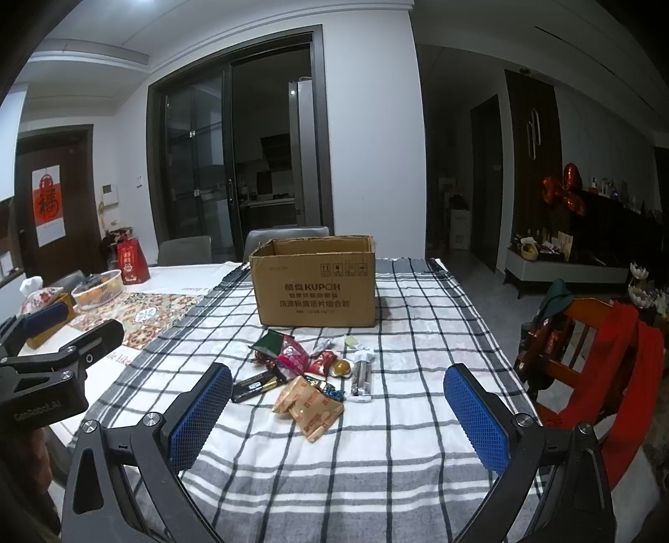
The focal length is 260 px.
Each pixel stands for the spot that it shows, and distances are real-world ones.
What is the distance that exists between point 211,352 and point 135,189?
86.90 inches

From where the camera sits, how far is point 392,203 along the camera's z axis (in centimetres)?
151.9

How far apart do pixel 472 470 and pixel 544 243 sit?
259.3 centimetres

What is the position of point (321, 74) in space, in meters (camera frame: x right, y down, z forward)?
(-0.106, -1.348, 1.214)

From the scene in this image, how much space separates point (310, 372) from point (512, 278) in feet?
8.563

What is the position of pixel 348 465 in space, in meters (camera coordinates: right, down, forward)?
(0.011, 0.196, 0.235)

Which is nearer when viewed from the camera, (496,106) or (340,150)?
(340,150)

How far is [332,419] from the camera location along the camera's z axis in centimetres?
29.5

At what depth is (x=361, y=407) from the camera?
1.037 feet

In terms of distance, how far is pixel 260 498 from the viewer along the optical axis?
0.194m

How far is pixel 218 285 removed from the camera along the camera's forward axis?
2.459 feet

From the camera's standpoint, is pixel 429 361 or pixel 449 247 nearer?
pixel 429 361

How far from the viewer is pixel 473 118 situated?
2579 millimetres

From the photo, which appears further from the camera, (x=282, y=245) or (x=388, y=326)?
(x=282, y=245)

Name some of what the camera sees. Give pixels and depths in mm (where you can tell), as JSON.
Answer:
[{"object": "checked table", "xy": [388, 459], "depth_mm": 238}, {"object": "clear tube packet", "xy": [361, 376]}]

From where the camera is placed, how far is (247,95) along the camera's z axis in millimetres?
2833

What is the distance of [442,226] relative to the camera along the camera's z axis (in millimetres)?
3503

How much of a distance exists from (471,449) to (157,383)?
1.596 feet
